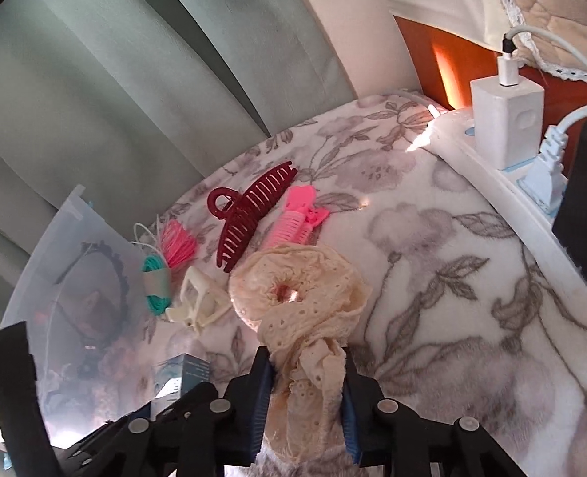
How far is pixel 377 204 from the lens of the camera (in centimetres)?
20.3

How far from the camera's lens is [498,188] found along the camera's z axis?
130mm

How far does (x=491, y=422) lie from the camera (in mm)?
78

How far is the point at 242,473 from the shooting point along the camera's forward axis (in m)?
0.120

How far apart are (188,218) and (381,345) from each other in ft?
1.093

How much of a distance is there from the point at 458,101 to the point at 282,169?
0.640 feet

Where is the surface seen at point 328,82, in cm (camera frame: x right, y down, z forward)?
(4.5, -21.4, 32.7)

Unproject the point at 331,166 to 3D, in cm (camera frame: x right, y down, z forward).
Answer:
(3.7, -7.3, 26.7)

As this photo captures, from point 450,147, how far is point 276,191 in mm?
170

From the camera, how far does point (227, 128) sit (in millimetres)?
342

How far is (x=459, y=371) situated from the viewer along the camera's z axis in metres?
0.103

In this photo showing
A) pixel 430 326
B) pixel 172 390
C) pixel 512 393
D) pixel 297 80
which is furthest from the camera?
pixel 297 80

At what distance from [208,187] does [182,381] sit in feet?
0.977

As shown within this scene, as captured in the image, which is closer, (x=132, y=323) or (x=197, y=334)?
(x=197, y=334)

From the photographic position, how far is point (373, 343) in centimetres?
13.9

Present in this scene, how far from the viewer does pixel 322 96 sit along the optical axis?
0.338 meters

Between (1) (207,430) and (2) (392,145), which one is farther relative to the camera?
(2) (392,145)

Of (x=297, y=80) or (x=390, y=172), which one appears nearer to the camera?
(x=390, y=172)

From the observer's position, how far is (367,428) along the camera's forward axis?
0.063m

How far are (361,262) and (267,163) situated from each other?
222 mm

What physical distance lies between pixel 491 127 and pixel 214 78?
0.964 ft

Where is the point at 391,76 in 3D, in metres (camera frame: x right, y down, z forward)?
(0.131, -0.232, 0.314)

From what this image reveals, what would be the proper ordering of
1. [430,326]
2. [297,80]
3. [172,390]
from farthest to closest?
[297,80], [172,390], [430,326]
